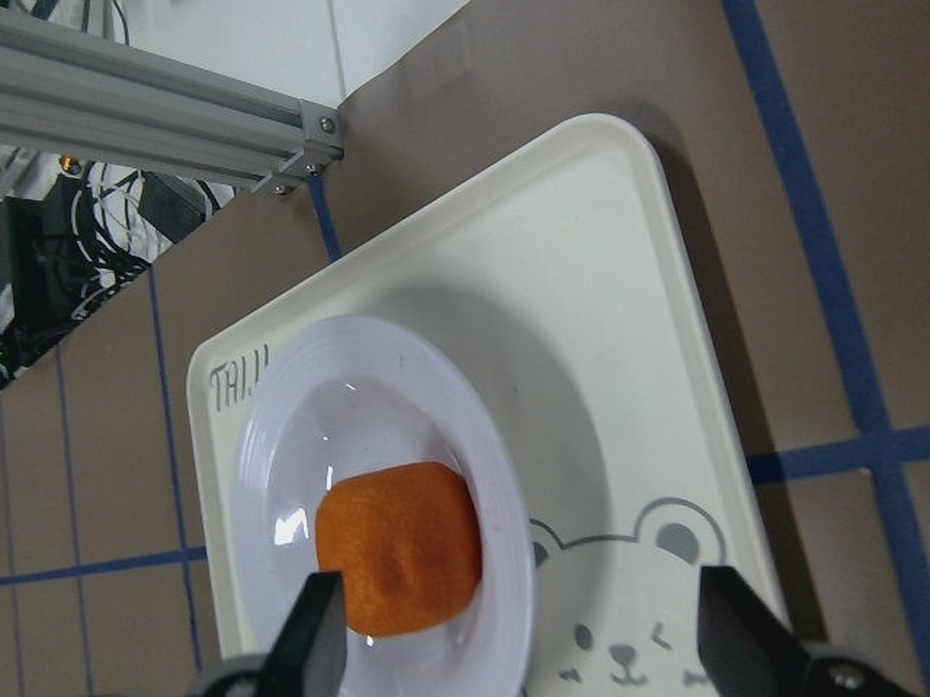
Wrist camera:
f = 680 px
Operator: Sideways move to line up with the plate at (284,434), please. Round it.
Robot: 0.12 metres to the left
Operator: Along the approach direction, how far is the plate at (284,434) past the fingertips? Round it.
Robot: approximately 0.22 metres
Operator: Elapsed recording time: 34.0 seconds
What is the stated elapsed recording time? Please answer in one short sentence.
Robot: The elapsed recording time is 34.0 seconds.
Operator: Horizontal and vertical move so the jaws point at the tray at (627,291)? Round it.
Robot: 0.05 metres to the right; 0.07 metres up
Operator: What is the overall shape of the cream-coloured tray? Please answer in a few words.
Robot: Rectangular with rounded corners.
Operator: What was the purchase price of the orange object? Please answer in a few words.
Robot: Cannot be determined from the photo.
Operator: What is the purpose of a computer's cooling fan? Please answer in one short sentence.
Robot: A cooling fan moves air through the computer to prevent its components from overheating.
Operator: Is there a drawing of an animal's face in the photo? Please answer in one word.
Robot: Yes
